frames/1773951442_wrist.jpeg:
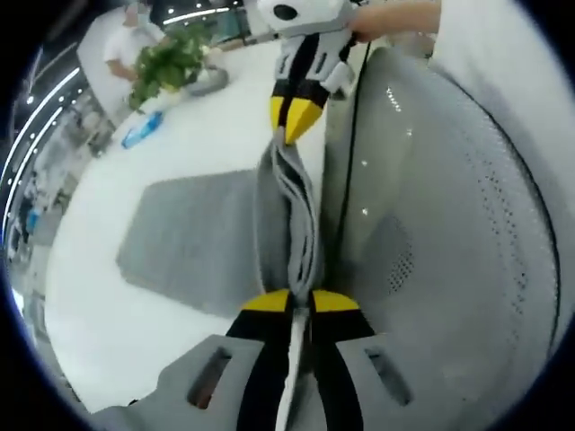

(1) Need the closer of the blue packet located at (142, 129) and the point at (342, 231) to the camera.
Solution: The nearer to the camera, of the blue packet located at (142, 129) and the point at (342, 231), is the point at (342, 231).
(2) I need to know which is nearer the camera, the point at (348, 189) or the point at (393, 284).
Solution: From the camera's viewpoint, the closer of the point at (348, 189) and the point at (393, 284) is the point at (393, 284).
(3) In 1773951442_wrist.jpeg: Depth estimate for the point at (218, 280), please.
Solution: The camera is separated from the point at (218, 280) by 18.9 cm.
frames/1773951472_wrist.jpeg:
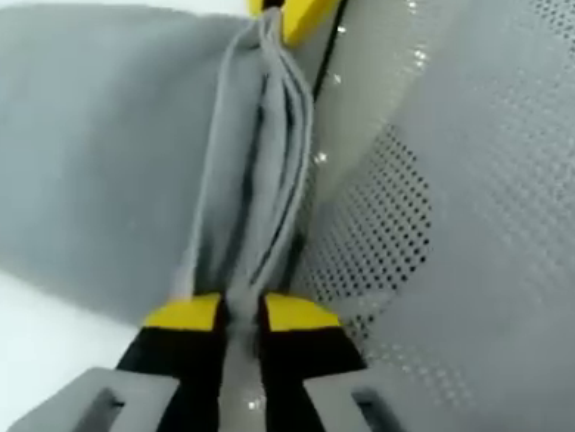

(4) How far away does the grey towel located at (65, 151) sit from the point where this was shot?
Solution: The depth of the grey towel located at (65, 151) is 12.9 cm.
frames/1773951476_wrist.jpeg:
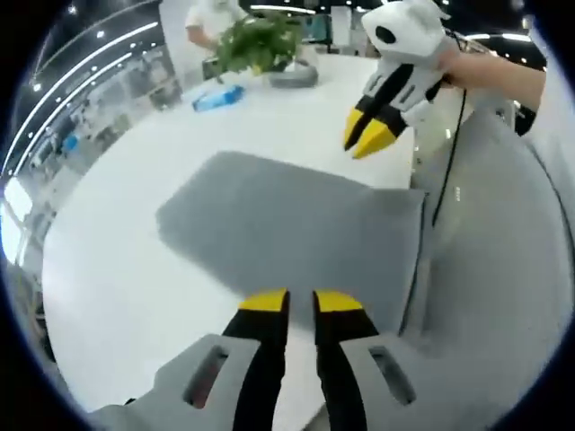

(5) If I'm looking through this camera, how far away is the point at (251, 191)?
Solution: In camera coordinates, the point at (251, 191) has a depth of 27.0 cm.
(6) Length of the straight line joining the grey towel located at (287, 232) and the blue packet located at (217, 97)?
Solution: The distance of the grey towel located at (287, 232) from the blue packet located at (217, 97) is about 55.4 cm.
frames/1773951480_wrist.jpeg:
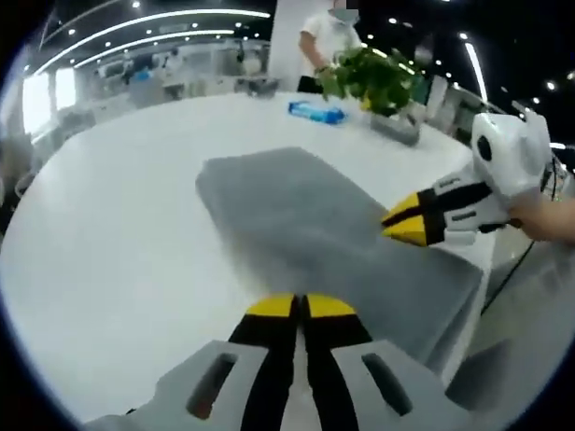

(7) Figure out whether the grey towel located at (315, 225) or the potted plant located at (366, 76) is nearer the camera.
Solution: Of the grey towel located at (315, 225) and the potted plant located at (366, 76), the one nearer the lens is the grey towel.
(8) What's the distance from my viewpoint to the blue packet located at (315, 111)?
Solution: The estimated depth of the blue packet located at (315, 111) from the camera is 55.7 cm.
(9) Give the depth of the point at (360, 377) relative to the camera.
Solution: Seen from the camera, the point at (360, 377) lies at a depth of 4.3 cm.
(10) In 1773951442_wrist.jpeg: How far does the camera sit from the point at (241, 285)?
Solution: The camera depth at the point at (241, 285) is 18.7 cm.
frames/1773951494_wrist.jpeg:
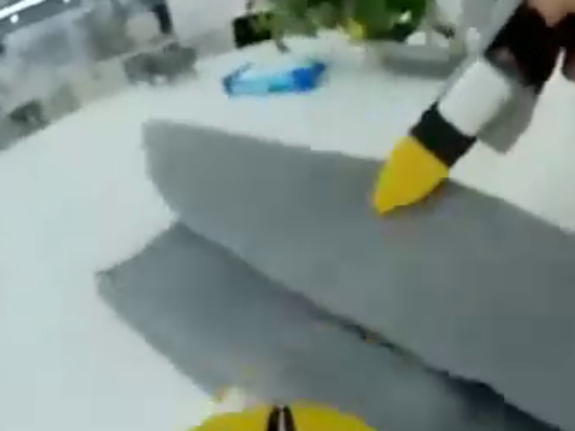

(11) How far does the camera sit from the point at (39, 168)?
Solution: Relative to the camera, the point at (39, 168) sits at a depth of 53.7 cm.
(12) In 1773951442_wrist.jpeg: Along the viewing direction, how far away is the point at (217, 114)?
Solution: Looking through the camera, the point at (217, 114) is about 40.6 cm away.
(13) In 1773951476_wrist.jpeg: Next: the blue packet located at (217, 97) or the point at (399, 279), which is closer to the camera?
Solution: Of the point at (399, 279) and the blue packet located at (217, 97), the one nearer the lens is the point at (399, 279).
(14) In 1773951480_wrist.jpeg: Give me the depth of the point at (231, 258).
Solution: The camera is separated from the point at (231, 258) by 17.4 cm.
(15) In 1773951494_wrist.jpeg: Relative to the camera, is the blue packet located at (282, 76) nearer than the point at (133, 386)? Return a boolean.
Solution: False
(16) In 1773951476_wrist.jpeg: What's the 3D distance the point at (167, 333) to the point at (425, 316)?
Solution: The straight-line distance between the point at (167, 333) and the point at (425, 316) is 28.7 cm.
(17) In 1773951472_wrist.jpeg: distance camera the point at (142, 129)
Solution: The point at (142, 129) has a depth from the camera of 14.3 cm.
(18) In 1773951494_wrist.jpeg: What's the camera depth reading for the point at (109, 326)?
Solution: From the look of it, the point at (109, 326) is 21.3 cm from the camera.
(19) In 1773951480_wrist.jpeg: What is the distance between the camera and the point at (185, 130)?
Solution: Relative to the camera, the point at (185, 130) sits at a depth of 41.7 cm.
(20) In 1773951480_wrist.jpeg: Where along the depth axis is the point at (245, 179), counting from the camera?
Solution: The camera sees the point at (245, 179) at a depth of 25.6 cm.
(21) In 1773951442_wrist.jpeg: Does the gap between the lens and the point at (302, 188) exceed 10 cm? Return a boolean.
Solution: True
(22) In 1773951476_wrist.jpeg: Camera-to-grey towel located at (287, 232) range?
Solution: The estimated depth of the grey towel located at (287, 232) from the camera is 22.4 cm.
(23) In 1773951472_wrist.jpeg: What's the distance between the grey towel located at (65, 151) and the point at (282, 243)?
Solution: The grey towel located at (65, 151) and the point at (282, 243) sit about 12.0 cm from each other.
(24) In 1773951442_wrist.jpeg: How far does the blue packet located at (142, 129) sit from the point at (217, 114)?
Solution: Measured in 3D, the distance from the point at (217, 114) to the blue packet located at (142, 129) is 31.1 cm.
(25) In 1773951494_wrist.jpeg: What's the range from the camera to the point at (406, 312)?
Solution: The point at (406, 312) sits 15.7 cm from the camera.
